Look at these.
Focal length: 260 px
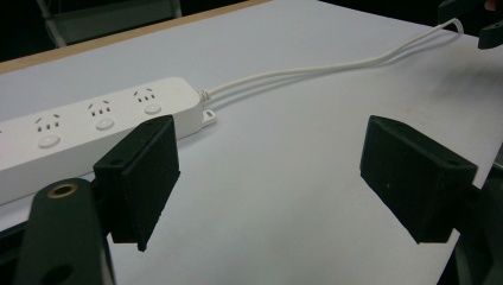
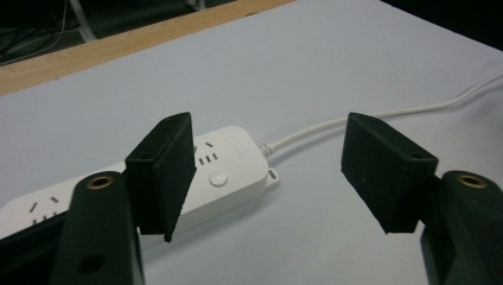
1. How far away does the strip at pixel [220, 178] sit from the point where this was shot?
Around 21.2 centimetres.
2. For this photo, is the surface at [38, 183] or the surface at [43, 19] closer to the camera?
The surface at [38, 183].
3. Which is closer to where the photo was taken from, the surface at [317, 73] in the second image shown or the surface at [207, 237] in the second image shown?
The surface at [207, 237] in the second image shown.
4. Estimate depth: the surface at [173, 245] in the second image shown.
Around 21.0 centimetres.
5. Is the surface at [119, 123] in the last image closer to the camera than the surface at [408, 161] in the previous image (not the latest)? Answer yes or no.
No.
